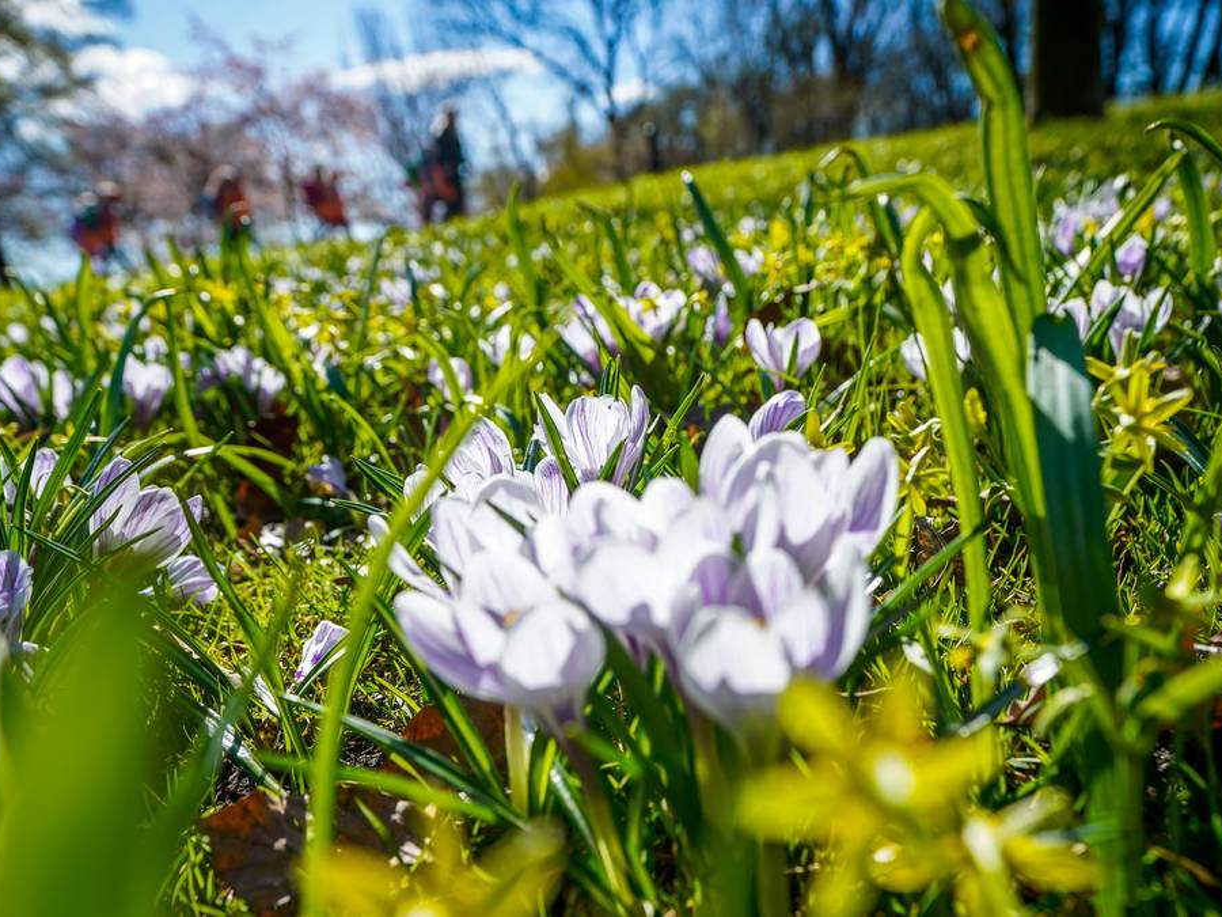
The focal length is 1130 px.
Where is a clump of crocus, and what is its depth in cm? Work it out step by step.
Location: (656, 568)
Edge pixels: (397, 613), (891, 519)
Apparent size = √((891 - 397)² + (613 - 519)²) = 503 px
True size ≈ 10.0 cm
Depth = focal length · true size / apparent size = 1130 · 10.0 / 503 = 22.5 cm
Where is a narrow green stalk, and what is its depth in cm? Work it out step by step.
Location: (952, 427)
Edge pixels: (917, 218), (991, 690)
Apparent size = √((991 - 917)² + (690 - 218)²) = 478 px
True size ≈ 11.7 cm
Depth = focal length · true size / apparent size = 1130 · 11.7 / 478 = 27.7 cm
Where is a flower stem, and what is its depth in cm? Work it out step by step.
Location: (600, 822)
Edge pixels: (568, 736), (632, 912)
Apparent size = √((632 - 568)² + (912 - 736)²) = 187 px
True size ≈ 4.0 cm
Depth = focal length · true size / apparent size = 1130 · 4.0 / 187 = 24.2 cm
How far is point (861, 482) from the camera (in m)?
0.241
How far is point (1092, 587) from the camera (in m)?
0.247
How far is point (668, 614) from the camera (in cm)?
22.0
